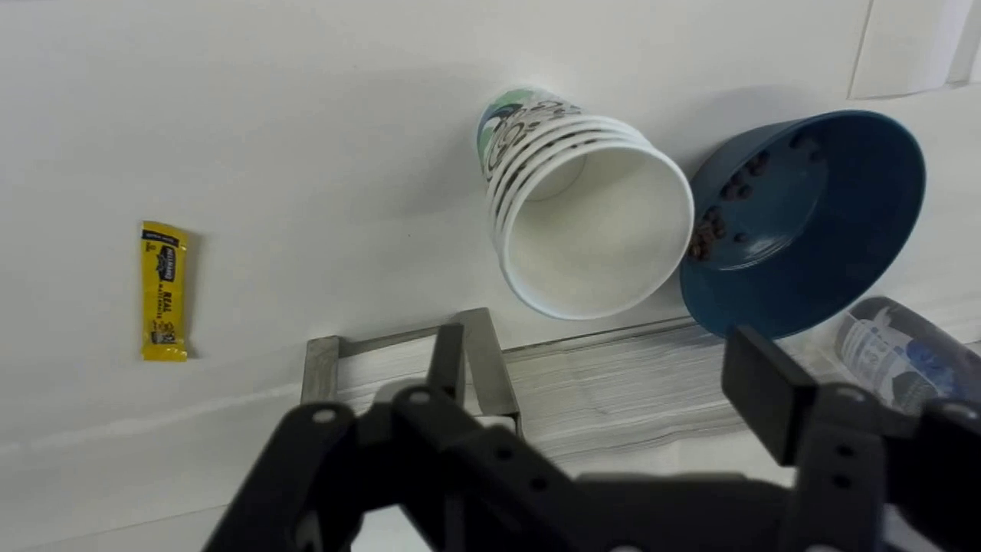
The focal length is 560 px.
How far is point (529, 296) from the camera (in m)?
0.260
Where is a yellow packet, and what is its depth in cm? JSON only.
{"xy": [165, 291], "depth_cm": 37.5}
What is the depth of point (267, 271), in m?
0.389
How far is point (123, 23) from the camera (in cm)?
29.3
